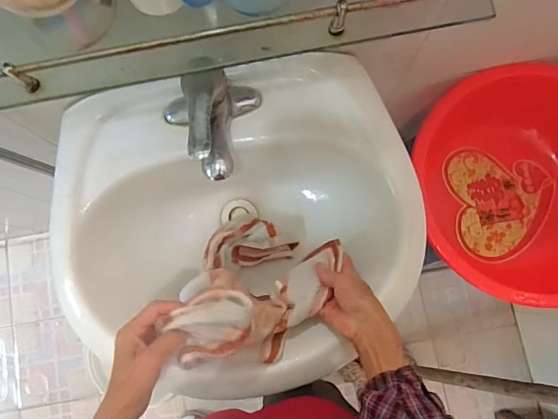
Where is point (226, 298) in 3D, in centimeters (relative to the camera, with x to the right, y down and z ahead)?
(-5.5, 9.3, 41.7)

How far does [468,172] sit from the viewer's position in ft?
2.600

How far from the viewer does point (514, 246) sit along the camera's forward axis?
0.774 meters

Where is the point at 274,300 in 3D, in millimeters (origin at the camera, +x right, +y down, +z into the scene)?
(-6, 118, 521)

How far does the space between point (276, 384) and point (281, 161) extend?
0.291m

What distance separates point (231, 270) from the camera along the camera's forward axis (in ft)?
1.962

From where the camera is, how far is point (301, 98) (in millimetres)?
526

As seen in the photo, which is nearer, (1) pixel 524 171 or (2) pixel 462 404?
(1) pixel 524 171

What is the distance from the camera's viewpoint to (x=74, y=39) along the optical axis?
0.319 meters

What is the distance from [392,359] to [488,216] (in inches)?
19.15

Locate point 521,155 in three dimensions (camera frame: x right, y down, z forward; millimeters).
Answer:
(458, -101, 774)

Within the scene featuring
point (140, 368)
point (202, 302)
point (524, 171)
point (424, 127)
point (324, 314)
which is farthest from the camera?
point (524, 171)

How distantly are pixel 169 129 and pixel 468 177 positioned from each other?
1.895 ft

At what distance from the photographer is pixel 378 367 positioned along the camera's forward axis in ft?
1.365

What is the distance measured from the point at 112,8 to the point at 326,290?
0.371 metres

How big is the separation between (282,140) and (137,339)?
30.5 centimetres

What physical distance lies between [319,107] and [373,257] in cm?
20.8

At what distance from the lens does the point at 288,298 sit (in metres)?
0.508

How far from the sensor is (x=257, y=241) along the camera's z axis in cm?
60.9

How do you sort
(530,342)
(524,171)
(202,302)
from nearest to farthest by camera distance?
(202,302) → (524,171) → (530,342)

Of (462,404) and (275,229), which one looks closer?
(275,229)

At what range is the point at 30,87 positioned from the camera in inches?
12.31

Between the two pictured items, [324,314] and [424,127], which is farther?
[424,127]
